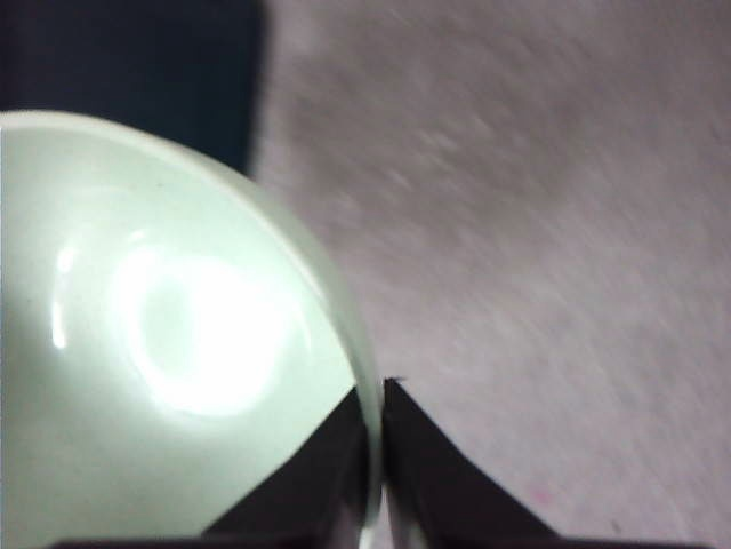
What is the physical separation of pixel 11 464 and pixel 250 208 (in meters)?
0.110

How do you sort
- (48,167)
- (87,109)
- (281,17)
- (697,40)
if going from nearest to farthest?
(48,167)
(697,40)
(281,17)
(87,109)

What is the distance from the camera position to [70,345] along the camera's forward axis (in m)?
0.155

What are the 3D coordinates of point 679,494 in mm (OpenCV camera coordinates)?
(144, 105, 245)

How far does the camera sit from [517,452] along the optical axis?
257mm

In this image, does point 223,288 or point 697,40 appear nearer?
point 223,288

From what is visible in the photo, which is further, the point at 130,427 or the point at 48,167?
the point at 130,427

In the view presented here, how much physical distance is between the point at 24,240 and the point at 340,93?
0.153 metres

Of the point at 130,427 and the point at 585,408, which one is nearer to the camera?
the point at 130,427

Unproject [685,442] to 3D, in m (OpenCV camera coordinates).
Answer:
(0.144, 0.079, 0.241)

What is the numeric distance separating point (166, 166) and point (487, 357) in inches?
6.98

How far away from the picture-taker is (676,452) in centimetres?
24.3

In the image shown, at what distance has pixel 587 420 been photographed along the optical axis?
24.8 cm

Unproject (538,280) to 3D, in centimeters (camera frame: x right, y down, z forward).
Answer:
(7.7, 0.4, 24.3)

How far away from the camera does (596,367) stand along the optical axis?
244mm

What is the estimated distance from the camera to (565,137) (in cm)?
23.1

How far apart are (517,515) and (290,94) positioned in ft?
0.732

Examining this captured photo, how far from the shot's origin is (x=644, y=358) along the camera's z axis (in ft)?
0.785

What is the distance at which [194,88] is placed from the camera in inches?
10.02

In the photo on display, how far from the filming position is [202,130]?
25.7 cm

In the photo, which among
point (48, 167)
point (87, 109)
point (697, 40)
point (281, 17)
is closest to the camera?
point (48, 167)

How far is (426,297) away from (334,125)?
9.5cm
